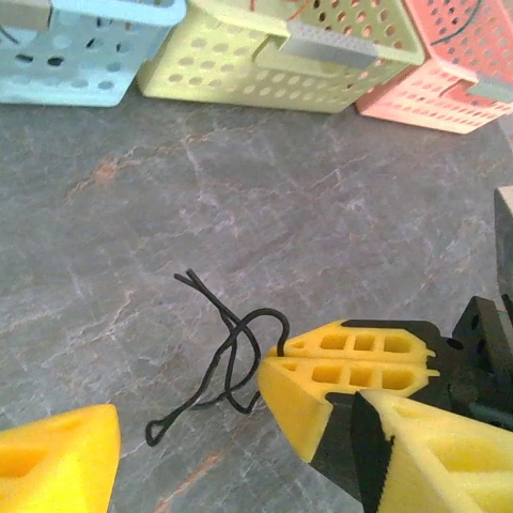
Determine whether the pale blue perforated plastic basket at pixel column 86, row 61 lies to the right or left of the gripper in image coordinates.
left
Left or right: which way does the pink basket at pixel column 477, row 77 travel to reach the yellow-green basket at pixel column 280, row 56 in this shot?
left
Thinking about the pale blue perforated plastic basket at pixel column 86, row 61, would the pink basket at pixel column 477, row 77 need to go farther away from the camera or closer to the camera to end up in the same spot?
closer
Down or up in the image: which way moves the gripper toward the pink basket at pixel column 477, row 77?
up
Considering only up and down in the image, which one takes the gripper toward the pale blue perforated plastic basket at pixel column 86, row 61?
up
